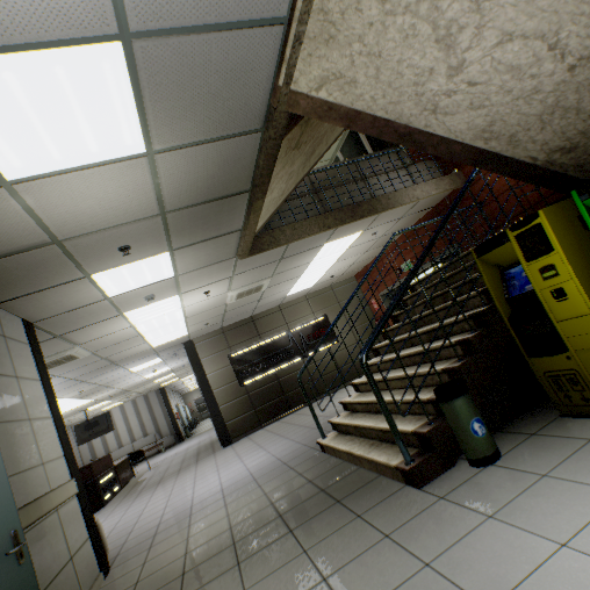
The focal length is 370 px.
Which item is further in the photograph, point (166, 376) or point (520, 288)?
point (166, 376)

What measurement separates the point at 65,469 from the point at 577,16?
241 inches

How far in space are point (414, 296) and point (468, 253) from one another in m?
1.23

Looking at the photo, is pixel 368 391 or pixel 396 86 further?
pixel 368 391

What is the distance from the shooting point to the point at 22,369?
4.34 metres

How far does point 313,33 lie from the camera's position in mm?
2363

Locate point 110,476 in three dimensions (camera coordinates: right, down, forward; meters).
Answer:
(-5.58, 5.51, 11.46)

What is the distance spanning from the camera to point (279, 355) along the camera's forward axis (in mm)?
11798

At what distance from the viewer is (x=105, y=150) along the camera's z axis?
8.96 feet

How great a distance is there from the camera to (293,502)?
4017 mm

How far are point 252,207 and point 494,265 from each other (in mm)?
2670

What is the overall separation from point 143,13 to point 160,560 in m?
4.93

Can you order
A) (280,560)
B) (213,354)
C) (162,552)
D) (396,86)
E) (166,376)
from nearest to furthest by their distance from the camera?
(396,86) → (280,560) → (162,552) → (213,354) → (166,376)

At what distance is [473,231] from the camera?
23.6 feet

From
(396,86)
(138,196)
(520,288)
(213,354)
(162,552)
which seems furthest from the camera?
(213,354)

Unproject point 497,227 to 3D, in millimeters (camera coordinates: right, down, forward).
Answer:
(4019, -1355, 7273)

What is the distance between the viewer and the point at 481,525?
7.27 feet

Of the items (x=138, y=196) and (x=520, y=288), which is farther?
(x=138, y=196)

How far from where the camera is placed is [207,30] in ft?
7.20

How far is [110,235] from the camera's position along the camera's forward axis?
386cm

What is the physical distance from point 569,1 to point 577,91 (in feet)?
2.23

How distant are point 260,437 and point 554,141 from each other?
881 centimetres

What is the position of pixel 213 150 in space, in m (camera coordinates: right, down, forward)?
(-0.71, -1.27, 3.25)
